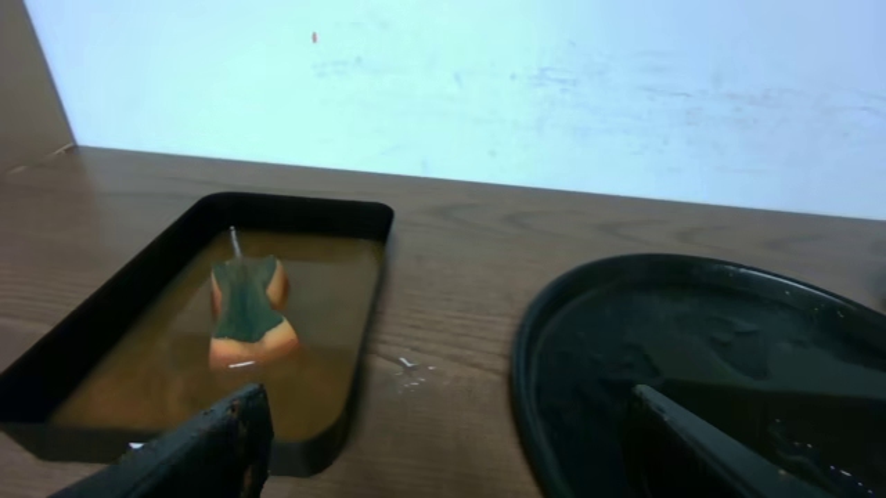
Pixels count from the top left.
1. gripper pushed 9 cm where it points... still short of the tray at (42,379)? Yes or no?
Yes
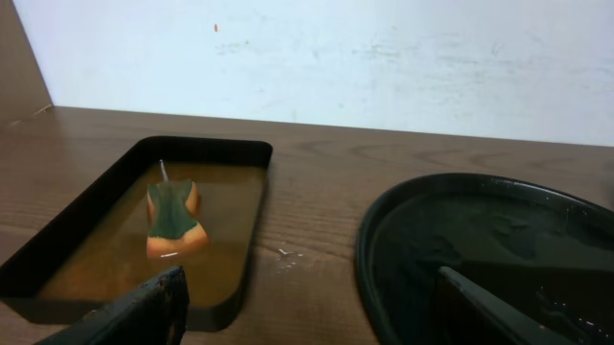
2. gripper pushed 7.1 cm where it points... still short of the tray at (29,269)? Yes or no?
Yes
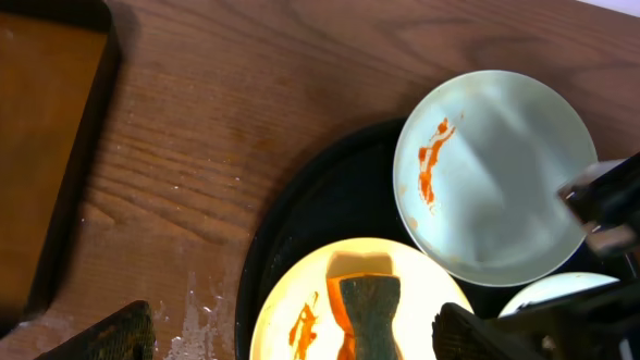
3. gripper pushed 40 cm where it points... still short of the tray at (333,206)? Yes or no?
No
